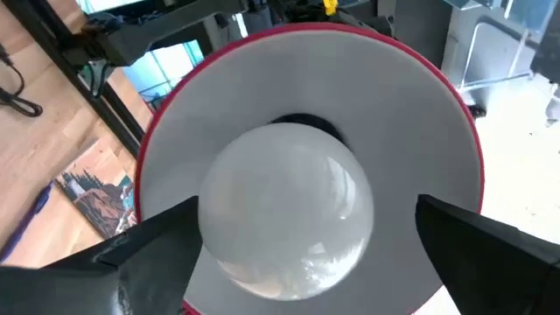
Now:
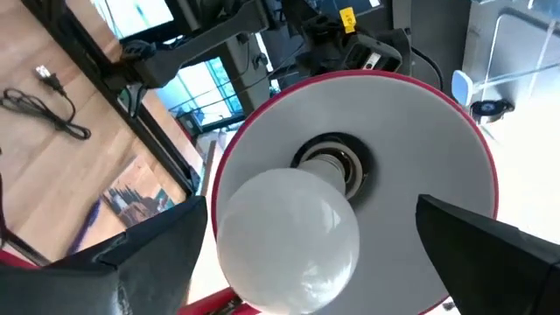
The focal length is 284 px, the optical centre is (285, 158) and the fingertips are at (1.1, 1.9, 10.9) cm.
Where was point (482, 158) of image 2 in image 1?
[471, 150]
